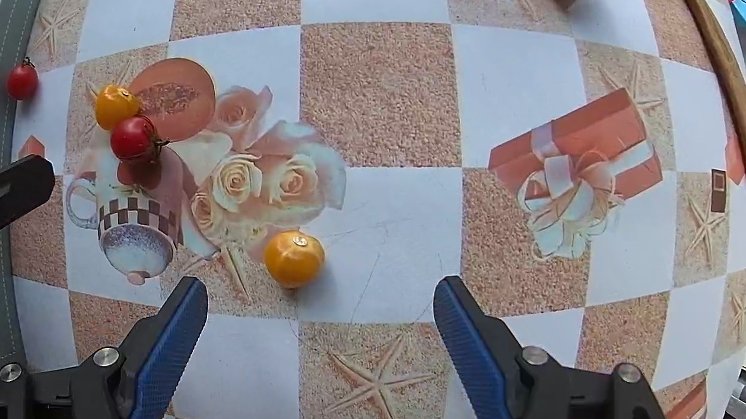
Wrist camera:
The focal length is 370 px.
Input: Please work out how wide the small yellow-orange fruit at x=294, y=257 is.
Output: About 22 millimetres across.
